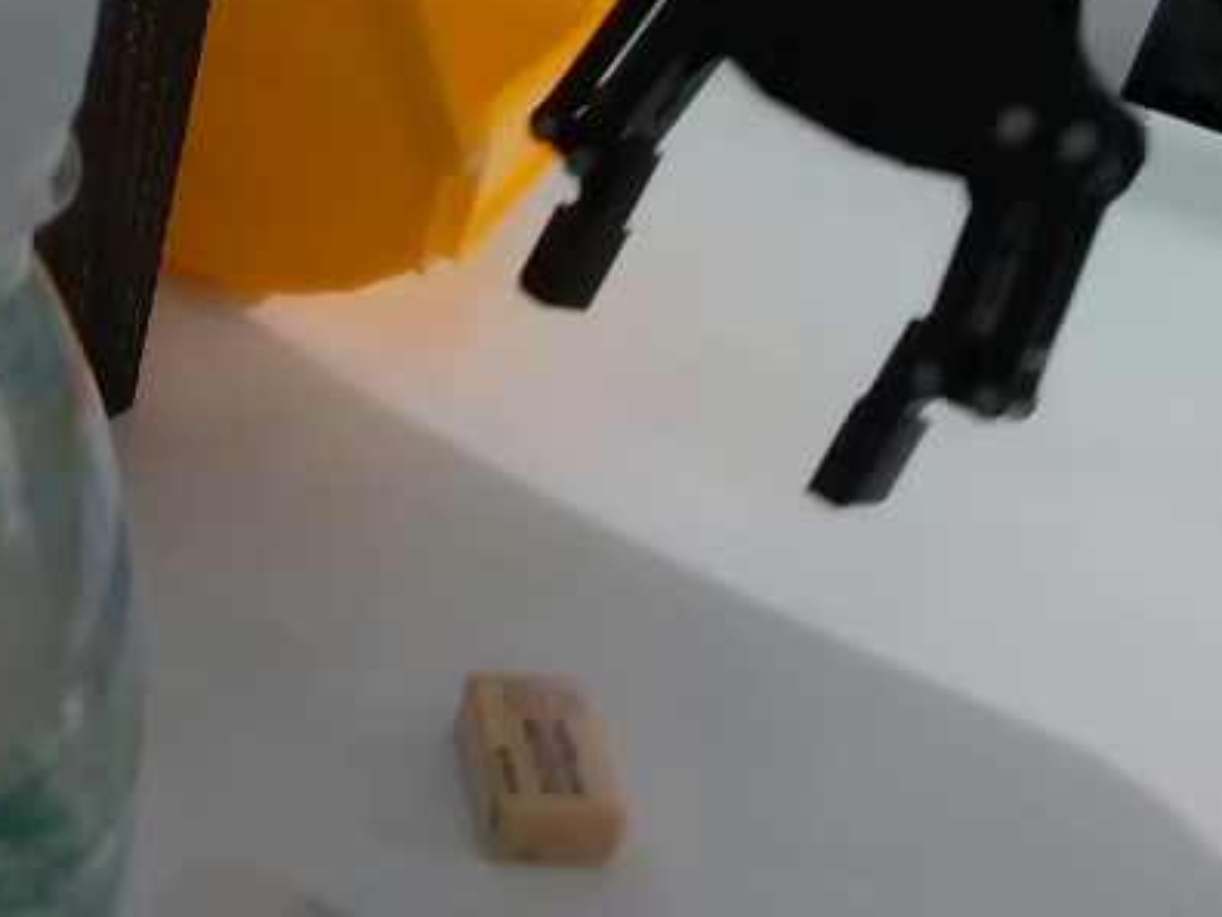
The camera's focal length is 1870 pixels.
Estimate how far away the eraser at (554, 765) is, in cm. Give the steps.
Real size ≈ 2.4 cm
Opposite edges: (470, 786), (607, 752)
Apparent size = √((607 − 470)² + (786 − 752)²) = 141 px
Depth = focal length × real size / apparent size = 1870 × 2.4 / 141 = 31.8 cm
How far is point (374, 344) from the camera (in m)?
0.45
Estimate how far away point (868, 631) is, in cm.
39.2
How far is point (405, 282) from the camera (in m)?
0.48
